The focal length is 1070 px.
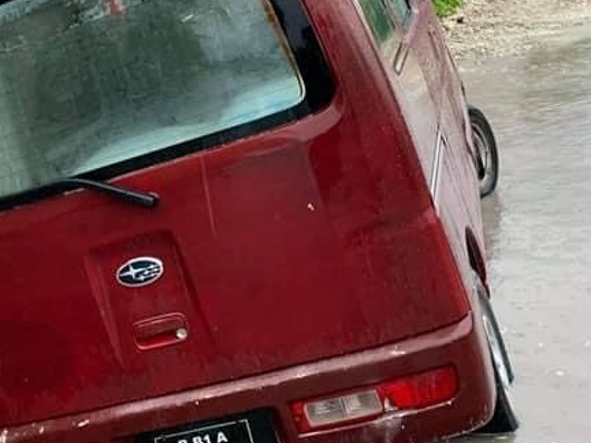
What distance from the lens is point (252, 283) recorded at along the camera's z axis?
9.07 ft

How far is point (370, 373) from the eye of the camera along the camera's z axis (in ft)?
9.16

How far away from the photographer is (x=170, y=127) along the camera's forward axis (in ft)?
9.04

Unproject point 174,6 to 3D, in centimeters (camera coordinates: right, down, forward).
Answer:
(-31, -56, 274)

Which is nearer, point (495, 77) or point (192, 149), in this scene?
point (192, 149)

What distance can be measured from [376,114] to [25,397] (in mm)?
1284

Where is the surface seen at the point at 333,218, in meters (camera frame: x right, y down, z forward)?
(0.09, -0.01, 2.69)

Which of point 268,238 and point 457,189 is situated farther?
point 457,189

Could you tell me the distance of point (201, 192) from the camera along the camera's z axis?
8.90 ft

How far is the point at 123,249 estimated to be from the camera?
2791mm

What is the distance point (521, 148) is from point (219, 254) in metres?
5.29

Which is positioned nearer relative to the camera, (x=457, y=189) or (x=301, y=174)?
(x=301, y=174)

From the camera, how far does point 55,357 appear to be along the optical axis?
2934mm

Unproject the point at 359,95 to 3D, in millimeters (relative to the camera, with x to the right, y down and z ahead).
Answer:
(154, -310, 2638)

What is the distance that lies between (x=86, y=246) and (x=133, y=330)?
0.26 metres

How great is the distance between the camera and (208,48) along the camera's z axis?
275 centimetres

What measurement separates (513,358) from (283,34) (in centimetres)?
189

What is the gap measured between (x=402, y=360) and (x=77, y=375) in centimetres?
89

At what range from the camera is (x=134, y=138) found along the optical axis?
278cm

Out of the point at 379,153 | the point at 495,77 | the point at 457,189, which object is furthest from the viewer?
the point at 495,77

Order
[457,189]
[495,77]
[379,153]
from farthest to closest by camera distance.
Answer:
[495,77] → [457,189] → [379,153]

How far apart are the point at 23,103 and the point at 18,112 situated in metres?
0.03

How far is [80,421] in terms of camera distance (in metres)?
3.00
